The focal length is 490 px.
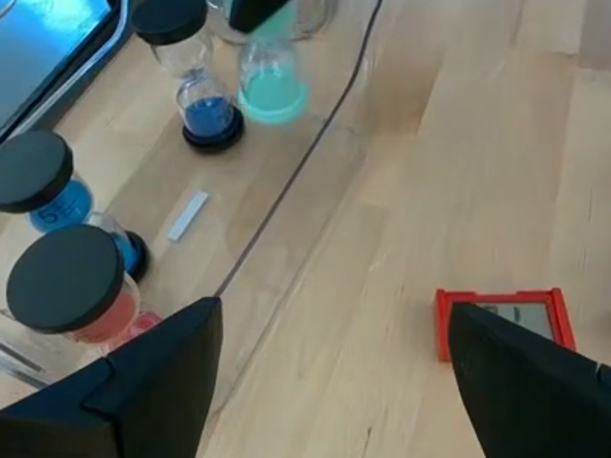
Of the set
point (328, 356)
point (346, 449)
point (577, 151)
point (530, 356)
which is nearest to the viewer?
point (530, 356)

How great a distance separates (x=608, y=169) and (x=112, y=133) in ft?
1.160

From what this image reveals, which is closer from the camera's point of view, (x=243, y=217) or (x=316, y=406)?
(x=316, y=406)

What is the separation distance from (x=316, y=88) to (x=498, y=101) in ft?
0.442

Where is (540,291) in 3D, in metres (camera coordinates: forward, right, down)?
(0.255, 0.121, 0.032)

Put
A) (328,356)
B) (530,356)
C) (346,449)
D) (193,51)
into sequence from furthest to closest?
1. (193,51)
2. (328,356)
3. (346,449)
4. (530,356)

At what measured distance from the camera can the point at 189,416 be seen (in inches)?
3.29

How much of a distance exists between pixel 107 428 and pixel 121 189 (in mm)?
320

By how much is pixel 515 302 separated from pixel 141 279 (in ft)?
0.715

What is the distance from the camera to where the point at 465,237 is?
0.961 feet

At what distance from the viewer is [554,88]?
1.151 feet

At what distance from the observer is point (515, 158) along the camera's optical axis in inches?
12.63

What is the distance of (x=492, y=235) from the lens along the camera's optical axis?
0.291m

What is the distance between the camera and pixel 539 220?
29.2 cm

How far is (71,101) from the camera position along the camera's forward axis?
0.411 metres

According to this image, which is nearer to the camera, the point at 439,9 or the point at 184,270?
the point at 184,270

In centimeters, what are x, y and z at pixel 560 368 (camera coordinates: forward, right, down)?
(7.3, 3.8, 2.1)

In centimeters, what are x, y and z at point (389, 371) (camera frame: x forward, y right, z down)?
(25.3, 4.4, 7.4)

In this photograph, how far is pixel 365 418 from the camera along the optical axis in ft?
0.793

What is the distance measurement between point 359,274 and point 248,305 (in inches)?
2.67

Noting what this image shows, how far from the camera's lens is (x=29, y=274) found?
189mm

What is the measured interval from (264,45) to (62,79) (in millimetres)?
240

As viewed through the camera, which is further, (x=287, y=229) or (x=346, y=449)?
(x=287, y=229)
